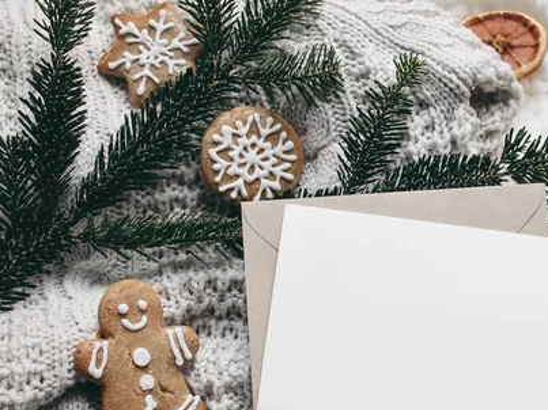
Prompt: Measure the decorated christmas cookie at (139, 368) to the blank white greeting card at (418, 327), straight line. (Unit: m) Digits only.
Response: 0.158

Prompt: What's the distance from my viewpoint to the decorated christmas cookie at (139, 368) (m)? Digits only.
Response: 0.643

